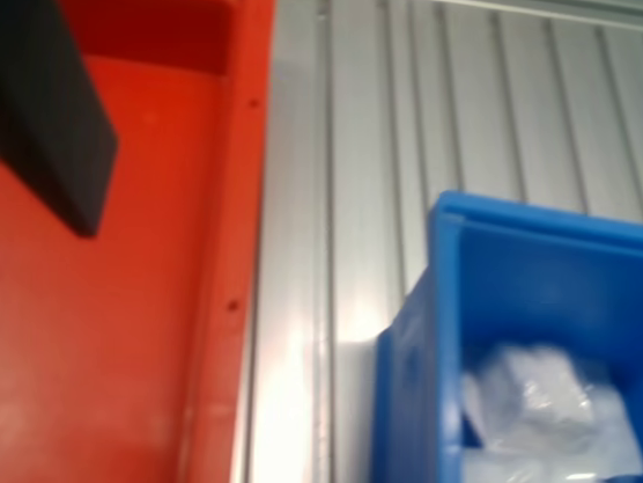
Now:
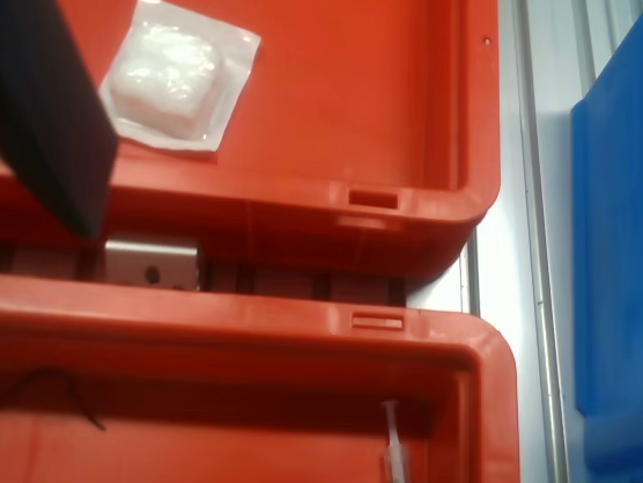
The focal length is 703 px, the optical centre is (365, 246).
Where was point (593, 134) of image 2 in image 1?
[389, 385]
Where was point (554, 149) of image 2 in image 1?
[352, 391]
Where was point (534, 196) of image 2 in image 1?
[323, 455]
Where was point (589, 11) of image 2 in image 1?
[405, 213]
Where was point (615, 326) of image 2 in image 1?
out of view
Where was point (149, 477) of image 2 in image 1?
out of view
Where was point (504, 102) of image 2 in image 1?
[297, 330]
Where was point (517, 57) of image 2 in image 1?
[318, 271]
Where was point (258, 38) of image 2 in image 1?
out of view
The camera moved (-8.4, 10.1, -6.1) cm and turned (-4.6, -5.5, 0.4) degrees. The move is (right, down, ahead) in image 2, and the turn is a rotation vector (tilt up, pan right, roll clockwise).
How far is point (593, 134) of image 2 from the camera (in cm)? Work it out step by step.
Match in image 1: (389, 385)
Lens distortion: small
Corrected for the turn = (389, 385) rotated by (4.6, 5.5, -0.4) degrees = (457, 328)
Disparity in y = 328 - 134 = 194 px
Pixels from centre = 328 - 246 = 82 px
Depth = (focal length × move down - pixels from centre × move ahead) / disparity = (703 × 10.1 - 82 × (-6.1)) / 194 = (7100.3 - (-500.2)) / 194 = 7600.5 / 194 = 39.2 cm
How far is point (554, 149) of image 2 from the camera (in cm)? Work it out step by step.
Match in image 1: (352, 391)
Lens distortion: small
Corrected for the turn = (352, 391) rotated by (4.6, 5.5, -0.4) degrees = (420, 333)
Disparity in y = 333 - 149 = 184 px
Pixels from centre = 333 - 246 = 87 px
Depth = (focal length × move down - pixels from centre × move ahead) / disparity = (703 × 10.1 - 87 × (-6.1)) / 184 = (7100.3 - (-530.7)) / 184 = 7631 / 184 = 41.5 cm
